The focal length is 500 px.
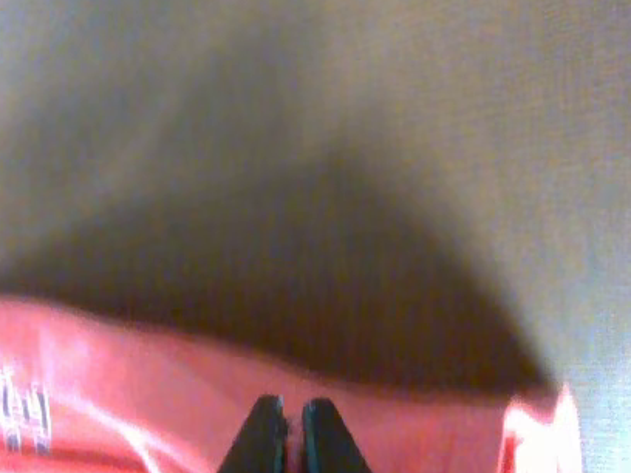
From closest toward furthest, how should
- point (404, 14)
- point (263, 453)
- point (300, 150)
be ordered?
point (263, 453), point (404, 14), point (300, 150)

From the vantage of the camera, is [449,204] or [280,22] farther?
[280,22]

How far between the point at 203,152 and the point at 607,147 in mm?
204

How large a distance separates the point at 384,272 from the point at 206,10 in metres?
0.181

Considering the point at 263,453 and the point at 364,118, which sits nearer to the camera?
the point at 263,453

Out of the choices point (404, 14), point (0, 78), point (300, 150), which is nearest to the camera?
point (404, 14)

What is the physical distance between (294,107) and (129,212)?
0.129 m

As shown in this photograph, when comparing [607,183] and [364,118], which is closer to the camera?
[607,183]

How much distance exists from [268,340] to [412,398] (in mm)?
83

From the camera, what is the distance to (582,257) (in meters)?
0.223

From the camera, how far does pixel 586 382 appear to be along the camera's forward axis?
0.738 feet

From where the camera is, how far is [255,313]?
284 mm

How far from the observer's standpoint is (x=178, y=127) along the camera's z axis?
0.297 m

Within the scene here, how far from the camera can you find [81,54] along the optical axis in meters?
0.323

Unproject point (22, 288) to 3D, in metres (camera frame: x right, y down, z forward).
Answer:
(-0.214, 0.038, 0.354)

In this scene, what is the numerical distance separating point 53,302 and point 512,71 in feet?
1.046

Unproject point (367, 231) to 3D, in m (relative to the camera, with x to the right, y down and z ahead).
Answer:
(0.026, -0.003, 0.258)

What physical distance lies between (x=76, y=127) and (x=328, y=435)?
0.317 meters

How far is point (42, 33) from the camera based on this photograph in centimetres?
33.5

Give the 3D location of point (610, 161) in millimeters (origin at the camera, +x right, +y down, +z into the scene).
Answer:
(125, -32, 218)

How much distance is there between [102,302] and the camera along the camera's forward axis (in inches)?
12.82

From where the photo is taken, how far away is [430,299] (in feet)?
0.813

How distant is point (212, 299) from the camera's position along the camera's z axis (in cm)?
29.4
